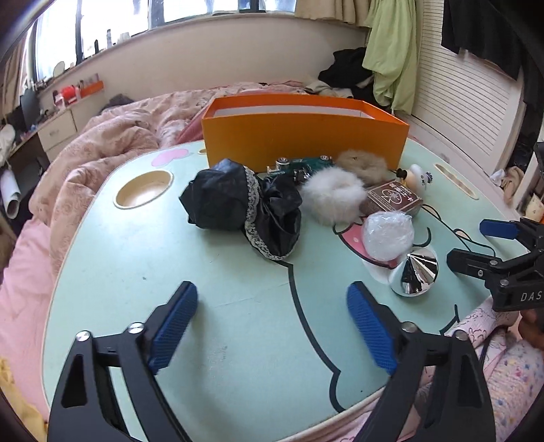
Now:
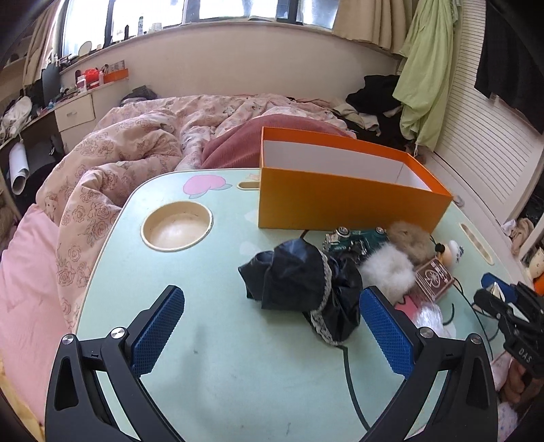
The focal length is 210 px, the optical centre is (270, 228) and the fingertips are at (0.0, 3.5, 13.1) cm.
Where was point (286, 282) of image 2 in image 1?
[212, 194]
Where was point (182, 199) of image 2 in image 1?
[150, 170]
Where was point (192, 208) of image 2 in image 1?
[158, 176]
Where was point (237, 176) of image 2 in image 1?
[198, 146]
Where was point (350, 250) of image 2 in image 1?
[292, 177]
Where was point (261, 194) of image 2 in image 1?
[206, 143]
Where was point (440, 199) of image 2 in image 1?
[395, 129]
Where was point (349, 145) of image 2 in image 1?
[300, 100]
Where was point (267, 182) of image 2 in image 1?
[209, 131]
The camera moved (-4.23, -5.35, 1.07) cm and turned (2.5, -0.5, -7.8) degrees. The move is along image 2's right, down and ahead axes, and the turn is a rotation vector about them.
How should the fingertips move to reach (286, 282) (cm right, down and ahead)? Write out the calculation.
In image 1: (212, 194)
Lens distortion: small
Without the rotation = (212, 194) rotated by (-2.5, 0.5, 7.8) degrees = (219, 196)
Disparity in y = 196 - 282 = -86 px
Pixels from centre = 196 - 228 = -32 px
Depth = (focal length · move down - pixels from centre · move ahead) / disparity = (210 · (-5.35) - (-32) · 1.07) / (-86) = (-1123.5 - (-34.24)) / (-86) = -1089.26 / (-86) = 12.7 cm
Right of the camera = (x - centre x) · depth / focal length = (286 - 270) · 12.7 / 210 = 1.0 cm
Down from the camera = (y - centre y) · depth / focal length = (282 - 228) · 12.7 / 210 = 3.3 cm
Offset = (right, down, depth) - fingertips = (1.0, 3.3, 12.7) - (0.0, 3.5, 13.1) = (1.0, -0.2, -0.4) cm
Is that point where the fingertips would close? yes
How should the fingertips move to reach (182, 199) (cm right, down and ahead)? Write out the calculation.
In image 1: (150, 170)
Lens distortion: too large to triangulate
Estimated depth ≈ 23.7 cm
Right of the camera ≈ -10.7 cm
Down from the camera ≈ -3.5 cm
Offset = (right, down, depth) - fingertips = (-10.7, -3.5, 23.7) - (0.0, 3.5, 13.1) = (-10.7, -7.0, 10.6) cm
Is that point where the fingertips would close? no
